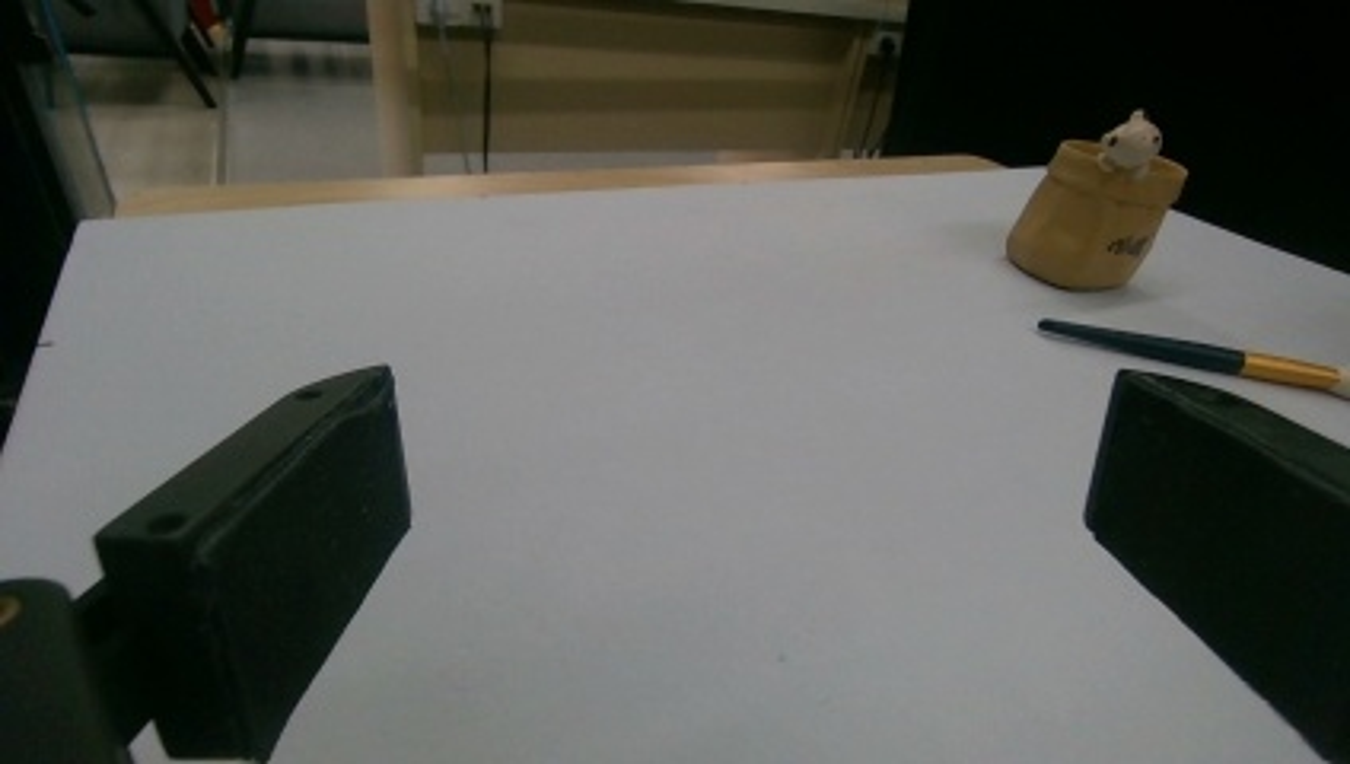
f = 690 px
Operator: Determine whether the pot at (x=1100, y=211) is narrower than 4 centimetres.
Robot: No.
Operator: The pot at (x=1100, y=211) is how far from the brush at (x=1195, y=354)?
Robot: About 10.0 centimetres.
